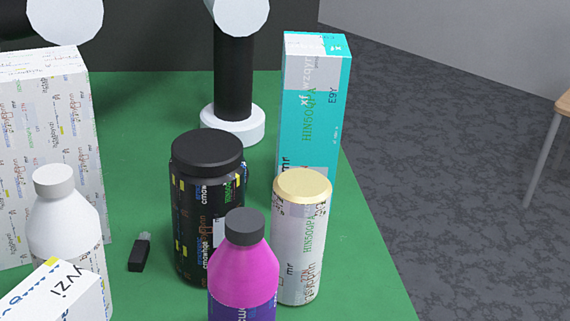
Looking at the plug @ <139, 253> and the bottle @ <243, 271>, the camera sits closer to the bottle.
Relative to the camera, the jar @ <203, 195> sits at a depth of 50 centimetres.
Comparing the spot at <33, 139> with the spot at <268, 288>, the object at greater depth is the spot at <33, 139>.
